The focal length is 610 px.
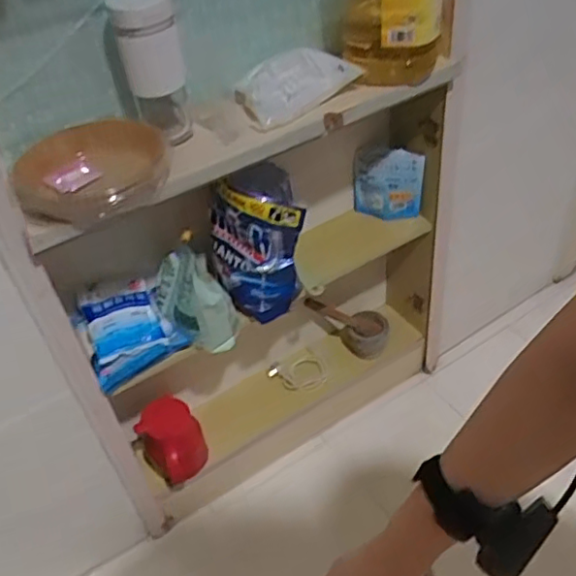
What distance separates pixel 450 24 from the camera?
92.3 cm

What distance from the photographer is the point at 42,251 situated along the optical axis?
2.543 feet

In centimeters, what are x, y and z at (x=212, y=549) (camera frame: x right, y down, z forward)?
(-15.7, 54.7, 127.7)

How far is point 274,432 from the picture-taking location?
4.453 feet

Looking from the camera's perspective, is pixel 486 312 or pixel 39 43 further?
pixel 486 312

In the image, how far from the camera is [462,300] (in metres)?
1.468

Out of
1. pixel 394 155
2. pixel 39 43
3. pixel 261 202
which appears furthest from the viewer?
pixel 394 155

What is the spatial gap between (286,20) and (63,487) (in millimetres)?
898

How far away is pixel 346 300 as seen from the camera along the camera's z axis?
4.693 ft

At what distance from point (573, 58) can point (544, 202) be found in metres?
0.342

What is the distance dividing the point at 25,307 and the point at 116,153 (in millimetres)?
264

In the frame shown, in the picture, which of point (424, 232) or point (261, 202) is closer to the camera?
point (261, 202)

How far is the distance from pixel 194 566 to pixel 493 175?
100.7cm

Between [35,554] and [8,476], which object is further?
[35,554]

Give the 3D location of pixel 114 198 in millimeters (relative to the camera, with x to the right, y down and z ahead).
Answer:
(-205, -106, 722)

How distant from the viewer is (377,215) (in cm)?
124.1

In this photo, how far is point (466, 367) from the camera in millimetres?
1519

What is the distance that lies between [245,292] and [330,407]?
476 millimetres

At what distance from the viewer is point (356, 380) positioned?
142.3cm

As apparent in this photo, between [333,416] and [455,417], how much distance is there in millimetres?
297

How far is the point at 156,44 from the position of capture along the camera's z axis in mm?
775

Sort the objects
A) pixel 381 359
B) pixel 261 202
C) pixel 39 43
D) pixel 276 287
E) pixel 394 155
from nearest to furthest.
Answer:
1. pixel 39 43
2. pixel 261 202
3. pixel 276 287
4. pixel 394 155
5. pixel 381 359

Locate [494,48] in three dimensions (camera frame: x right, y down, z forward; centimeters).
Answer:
(34.2, -39.9, 101.4)
